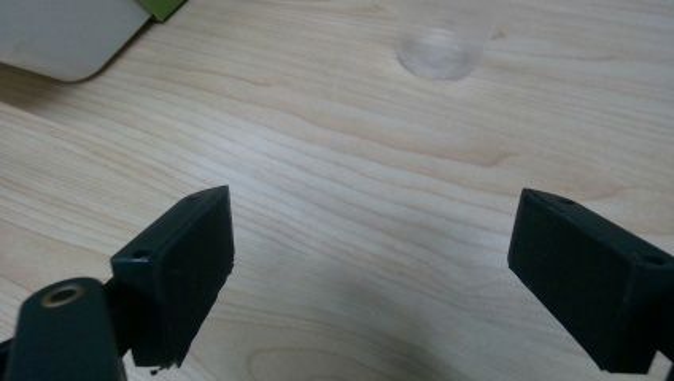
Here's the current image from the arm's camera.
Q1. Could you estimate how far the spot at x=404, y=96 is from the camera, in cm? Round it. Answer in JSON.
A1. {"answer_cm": 19}

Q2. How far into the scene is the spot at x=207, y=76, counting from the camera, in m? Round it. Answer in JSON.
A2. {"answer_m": 0.20}

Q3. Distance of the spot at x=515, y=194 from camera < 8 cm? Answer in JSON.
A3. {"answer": false}

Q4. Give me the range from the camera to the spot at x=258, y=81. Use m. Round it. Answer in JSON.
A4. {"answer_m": 0.20}

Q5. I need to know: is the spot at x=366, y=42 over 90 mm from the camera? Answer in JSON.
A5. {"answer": true}

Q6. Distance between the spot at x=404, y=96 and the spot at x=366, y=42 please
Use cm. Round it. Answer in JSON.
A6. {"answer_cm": 5}

